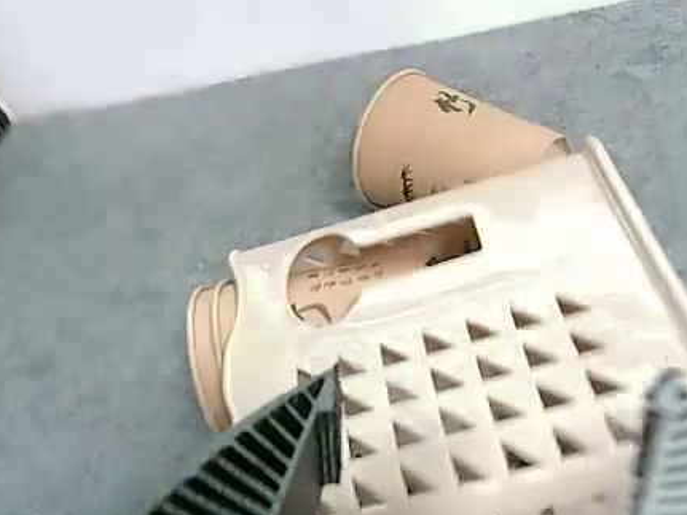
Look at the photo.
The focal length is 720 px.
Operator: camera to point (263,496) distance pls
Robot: 10.3 centimeters
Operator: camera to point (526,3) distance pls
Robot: 47.4 centimeters
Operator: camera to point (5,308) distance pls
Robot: 40.4 centimeters
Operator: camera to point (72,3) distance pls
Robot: 54.9 centimeters
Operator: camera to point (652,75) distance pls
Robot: 38.0 centimeters
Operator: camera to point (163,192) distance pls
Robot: 43.7 centimeters
